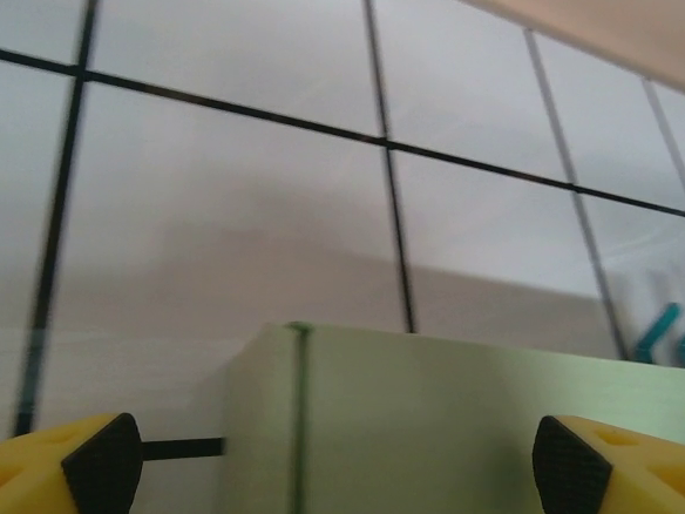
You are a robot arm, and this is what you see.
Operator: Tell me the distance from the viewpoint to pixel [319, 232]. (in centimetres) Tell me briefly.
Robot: It's roughly 14.3cm from the lens.
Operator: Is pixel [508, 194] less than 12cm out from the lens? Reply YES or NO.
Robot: NO
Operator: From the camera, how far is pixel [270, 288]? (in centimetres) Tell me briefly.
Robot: Its depth is about 12.9cm.
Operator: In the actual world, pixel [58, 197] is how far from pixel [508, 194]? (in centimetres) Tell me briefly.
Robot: 15.8cm
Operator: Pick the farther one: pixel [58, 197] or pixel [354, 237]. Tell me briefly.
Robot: Looks like pixel [354, 237].
